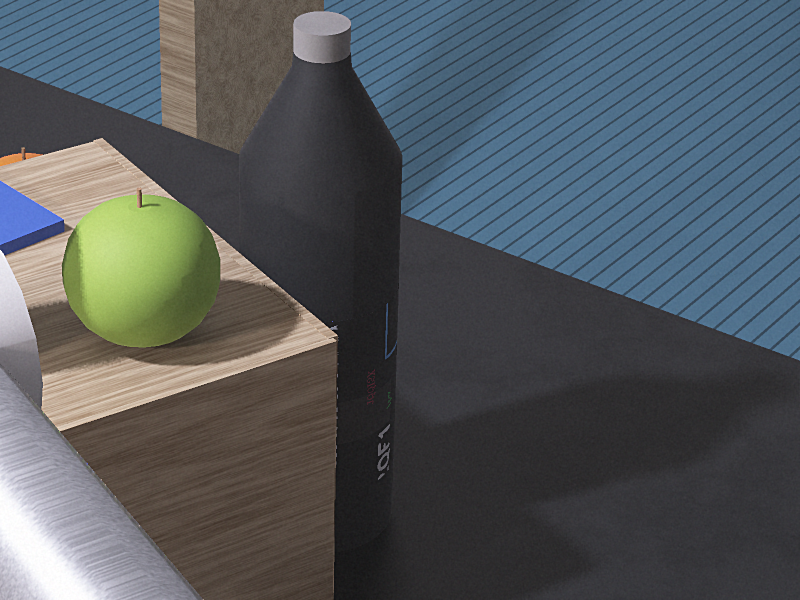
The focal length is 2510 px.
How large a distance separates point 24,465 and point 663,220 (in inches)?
104.96

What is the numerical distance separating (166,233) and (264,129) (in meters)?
0.117

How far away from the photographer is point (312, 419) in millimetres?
1298

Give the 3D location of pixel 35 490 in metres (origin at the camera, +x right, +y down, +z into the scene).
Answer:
(-0.127, 0.066, 0.873)

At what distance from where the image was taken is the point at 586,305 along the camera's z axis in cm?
167.6

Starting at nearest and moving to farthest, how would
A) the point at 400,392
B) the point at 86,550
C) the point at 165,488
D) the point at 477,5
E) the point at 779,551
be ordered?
the point at 86,550, the point at 165,488, the point at 779,551, the point at 400,392, the point at 477,5

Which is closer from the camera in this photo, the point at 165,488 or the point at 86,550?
the point at 86,550

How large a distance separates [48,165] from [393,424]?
0.809ft

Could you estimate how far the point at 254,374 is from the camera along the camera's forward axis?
126.0cm

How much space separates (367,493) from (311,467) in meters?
0.117

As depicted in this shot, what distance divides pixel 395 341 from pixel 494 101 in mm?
2428

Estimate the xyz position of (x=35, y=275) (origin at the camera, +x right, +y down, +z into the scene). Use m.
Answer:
(-0.193, -0.013, 1.331)

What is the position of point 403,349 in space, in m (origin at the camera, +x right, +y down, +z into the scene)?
(0.002, 0.032, 1.623)

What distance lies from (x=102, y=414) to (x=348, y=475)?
22.7 cm

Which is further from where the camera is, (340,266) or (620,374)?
(620,374)

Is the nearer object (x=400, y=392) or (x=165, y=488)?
(x=165, y=488)

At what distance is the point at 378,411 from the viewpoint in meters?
1.402

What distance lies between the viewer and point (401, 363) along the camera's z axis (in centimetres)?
160.8

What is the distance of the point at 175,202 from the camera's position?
1.262 m

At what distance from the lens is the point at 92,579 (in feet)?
2.757

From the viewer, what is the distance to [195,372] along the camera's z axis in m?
1.253

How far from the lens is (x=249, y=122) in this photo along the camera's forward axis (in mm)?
2974

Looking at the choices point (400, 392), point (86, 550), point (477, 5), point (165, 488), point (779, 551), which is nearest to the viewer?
point (86, 550)
